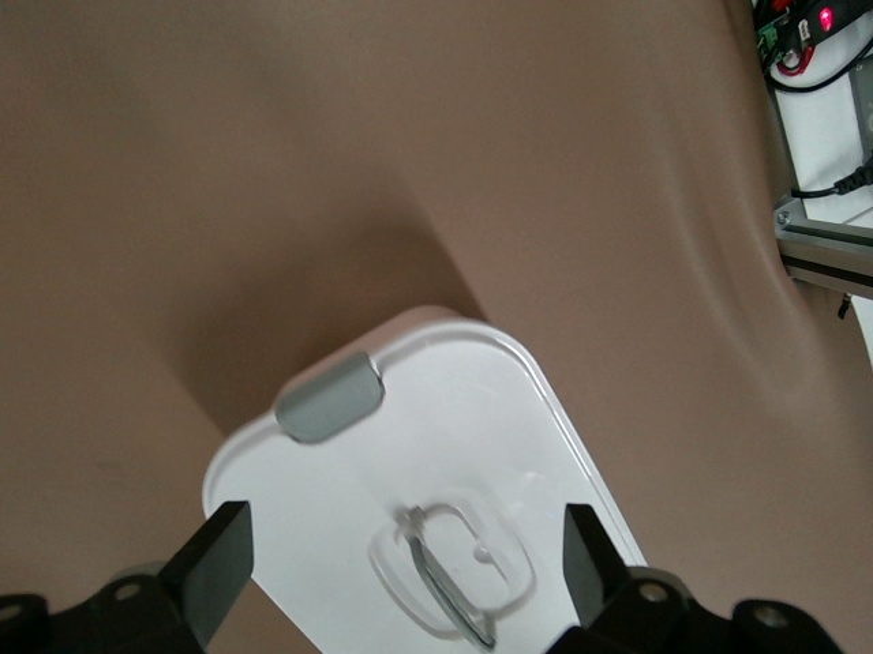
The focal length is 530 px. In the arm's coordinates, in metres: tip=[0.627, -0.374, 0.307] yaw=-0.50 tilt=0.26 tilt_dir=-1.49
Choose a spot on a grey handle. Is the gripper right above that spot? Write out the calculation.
Grey handle: at (446, 593)
Spot straight below the gripper: (384, 359)
Offset right in the image ≈ 0.031 m
Offset up in the image ≈ -0.162 m
Image right, in the arm's axes = (cos(yaw), sin(yaw)) = (cos(-0.50), sin(-0.50)) = (0.878, -0.479)
Image up, in the arm's axes = (-sin(yaw), cos(yaw)) = (0.479, 0.878)
Move = offset right × image right + offset up × image up = 0.031 × (0.878, -0.479) + (-0.162) × (0.479, 0.878) = (-0.050, -0.157) m
Target = tip + move = (0.627, -0.374) + (-0.050, -0.157) = (0.577, -0.531) m
Length of the move = √((-0.050)² + (-0.157)²) = 0.165 m
Lined up (within 0.02 m)? 0.165 ≥ 0.02, so no
